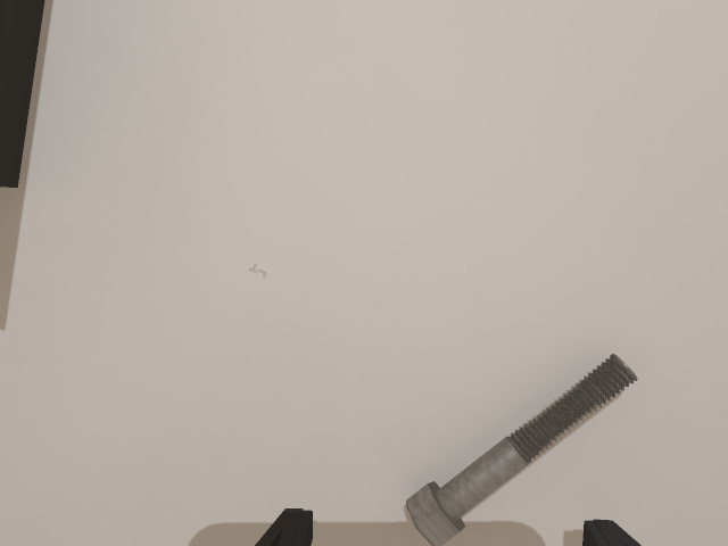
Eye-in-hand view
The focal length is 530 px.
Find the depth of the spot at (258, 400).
3.9 inches.
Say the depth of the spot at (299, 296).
3.8 inches.
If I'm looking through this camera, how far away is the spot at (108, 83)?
3.7 inches.
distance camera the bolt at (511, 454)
3.6 inches.
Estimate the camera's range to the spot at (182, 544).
4.1 inches.
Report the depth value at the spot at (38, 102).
3.7 inches.
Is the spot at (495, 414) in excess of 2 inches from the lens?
Yes.
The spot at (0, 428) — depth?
4.0 inches.
